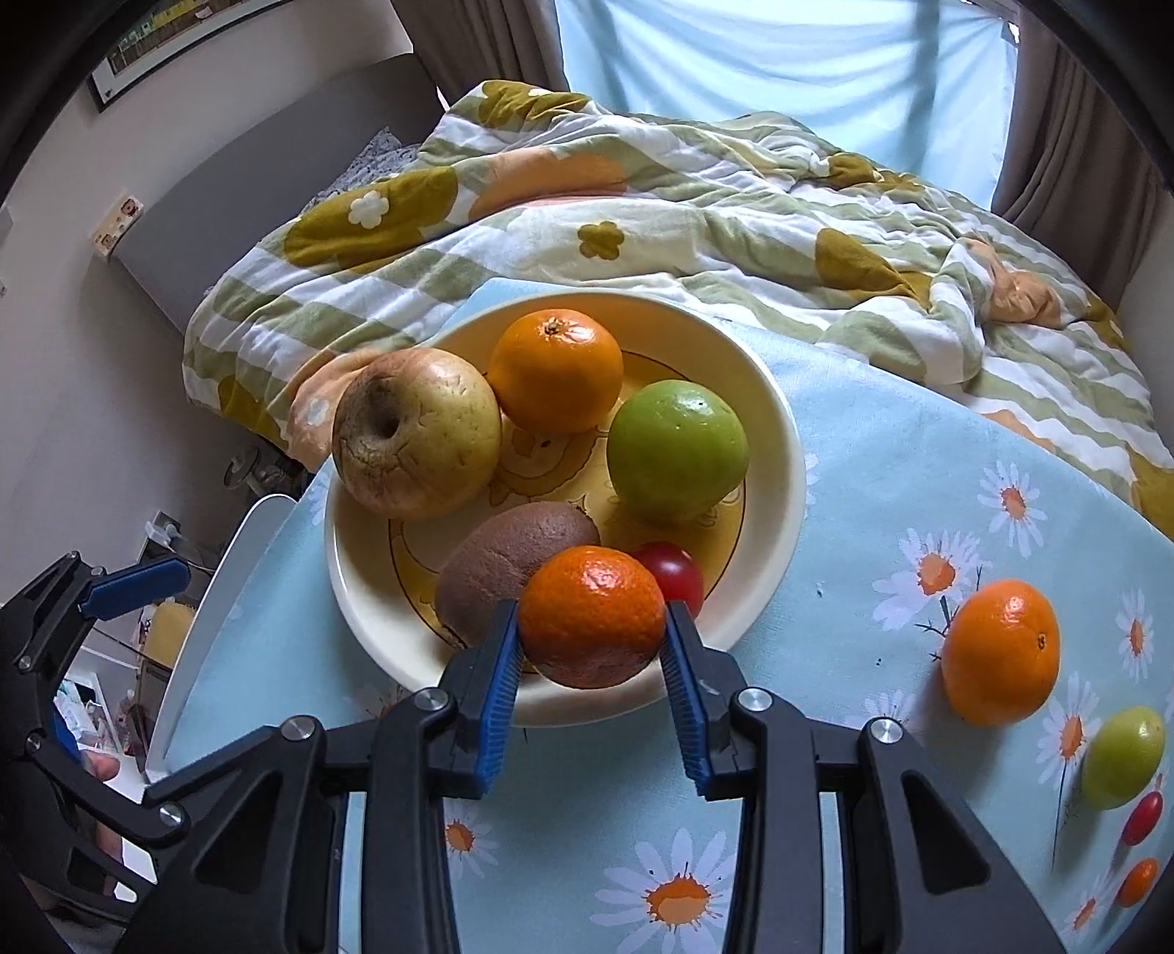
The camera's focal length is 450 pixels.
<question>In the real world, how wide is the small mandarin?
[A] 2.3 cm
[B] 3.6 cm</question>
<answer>B</answer>
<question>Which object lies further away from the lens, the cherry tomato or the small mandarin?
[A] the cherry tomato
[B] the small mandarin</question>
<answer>A</answer>
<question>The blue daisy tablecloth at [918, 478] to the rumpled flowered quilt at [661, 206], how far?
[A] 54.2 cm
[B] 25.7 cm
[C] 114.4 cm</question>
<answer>A</answer>
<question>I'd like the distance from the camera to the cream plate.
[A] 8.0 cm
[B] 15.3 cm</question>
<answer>B</answer>
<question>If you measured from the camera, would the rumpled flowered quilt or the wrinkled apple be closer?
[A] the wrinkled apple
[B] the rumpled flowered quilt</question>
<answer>A</answer>
